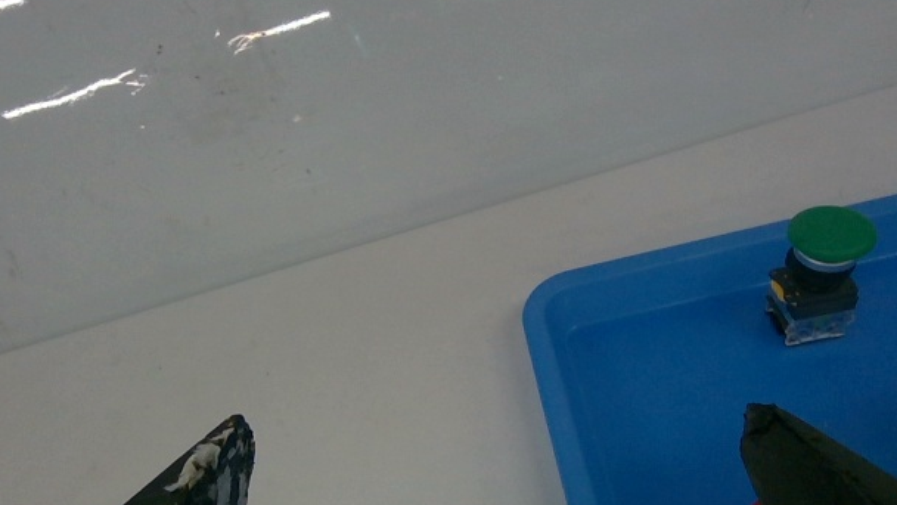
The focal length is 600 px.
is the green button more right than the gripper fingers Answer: Yes
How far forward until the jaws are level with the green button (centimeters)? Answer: 19.2
